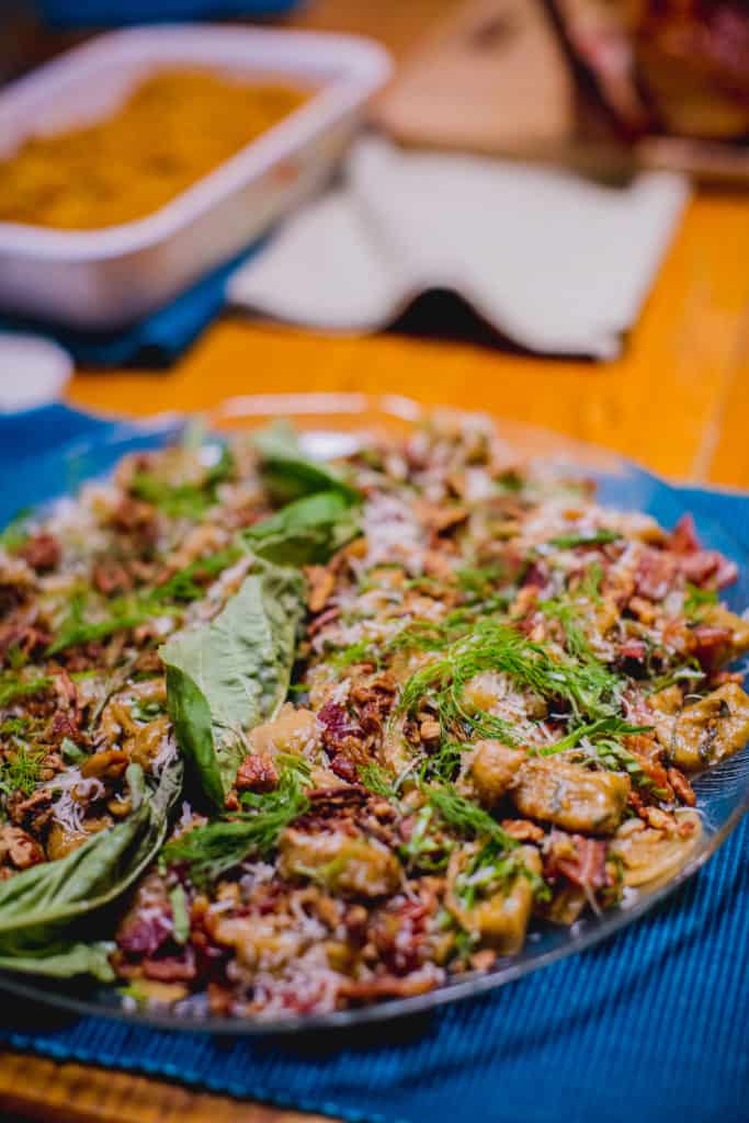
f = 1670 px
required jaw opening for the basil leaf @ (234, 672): 3.8 cm
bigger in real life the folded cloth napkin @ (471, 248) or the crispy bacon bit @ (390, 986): The folded cloth napkin
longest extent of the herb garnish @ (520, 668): 5.9 cm
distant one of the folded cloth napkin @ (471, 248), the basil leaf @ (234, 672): The folded cloth napkin
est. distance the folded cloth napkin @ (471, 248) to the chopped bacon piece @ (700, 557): 33.4 cm
